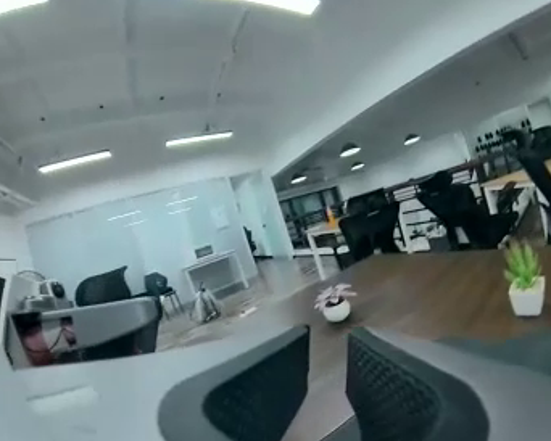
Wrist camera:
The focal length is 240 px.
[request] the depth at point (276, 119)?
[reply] 4.91m.
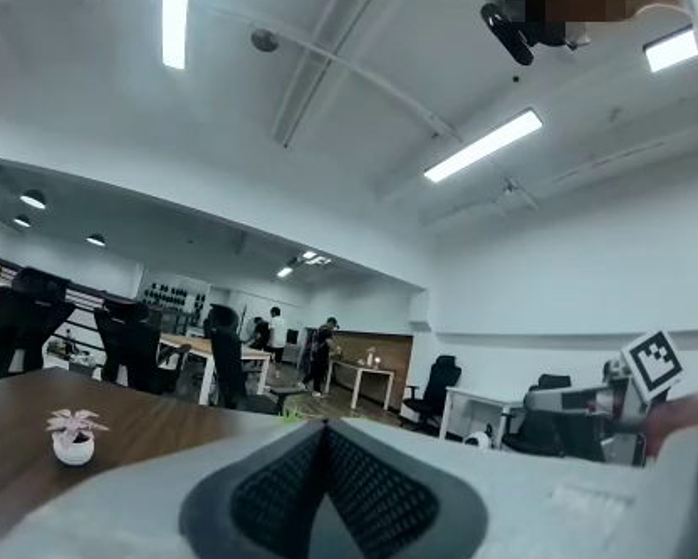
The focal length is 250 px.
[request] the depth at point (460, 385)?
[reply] 3.15m.
